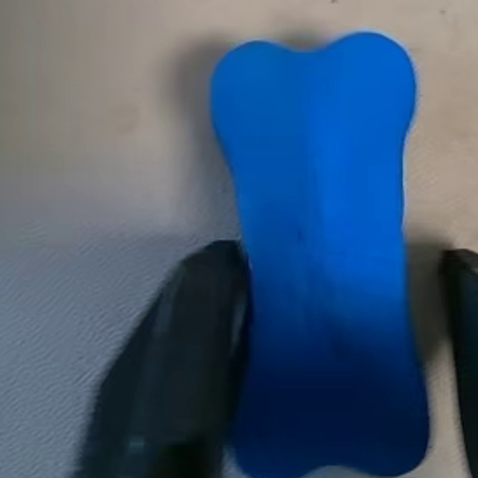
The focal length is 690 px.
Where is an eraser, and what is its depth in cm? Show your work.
Position in the image: (323, 295)
Edge pixels: (311, 49), (337, 465)
Size in the image = √((337 - 311)² + (465 - 49)²) = 417 px
True size ≈ 6.5 cm
Depth = focal length · true size / size in the image = 690 · 6.5 / 417 = 10.8 cm
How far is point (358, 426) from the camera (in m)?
0.108
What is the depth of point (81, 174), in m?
0.128
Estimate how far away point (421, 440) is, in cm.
10.8
